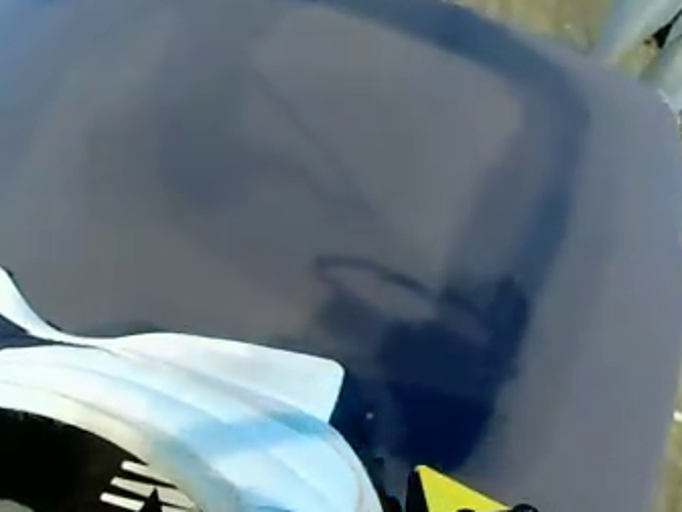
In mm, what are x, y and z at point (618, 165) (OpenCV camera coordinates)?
(346, -125, 455)

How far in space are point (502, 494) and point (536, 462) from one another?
0.156 ft

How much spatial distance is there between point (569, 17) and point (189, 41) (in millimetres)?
1862

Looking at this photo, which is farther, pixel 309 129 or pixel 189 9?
pixel 189 9

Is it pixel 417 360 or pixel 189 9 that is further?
pixel 189 9

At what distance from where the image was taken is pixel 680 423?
109.1 centimetres

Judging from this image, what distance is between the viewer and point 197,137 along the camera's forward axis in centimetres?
43.4

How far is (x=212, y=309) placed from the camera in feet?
1.259

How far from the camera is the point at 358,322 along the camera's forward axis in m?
0.386

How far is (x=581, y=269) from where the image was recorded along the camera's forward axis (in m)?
0.413

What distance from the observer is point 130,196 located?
1.354 ft

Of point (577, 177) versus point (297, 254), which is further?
point (577, 177)

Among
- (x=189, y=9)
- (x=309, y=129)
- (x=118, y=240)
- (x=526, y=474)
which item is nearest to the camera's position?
(x=526, y=474)

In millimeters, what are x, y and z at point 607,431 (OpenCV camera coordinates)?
(282, 180, 363)

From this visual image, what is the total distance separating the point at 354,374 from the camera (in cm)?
37.2

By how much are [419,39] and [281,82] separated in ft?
0.594

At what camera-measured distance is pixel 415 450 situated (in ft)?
1.164

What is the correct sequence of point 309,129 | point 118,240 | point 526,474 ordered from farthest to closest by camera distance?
point 309,129
point 118,240
point 526,474

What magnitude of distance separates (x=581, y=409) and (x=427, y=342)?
0.183 m

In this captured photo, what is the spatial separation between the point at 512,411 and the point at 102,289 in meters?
0.421

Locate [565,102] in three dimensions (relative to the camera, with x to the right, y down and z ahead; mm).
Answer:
(282, -206, 476)

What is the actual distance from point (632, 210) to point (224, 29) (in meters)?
0.554

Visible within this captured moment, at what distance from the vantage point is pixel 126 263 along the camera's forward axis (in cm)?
39.3
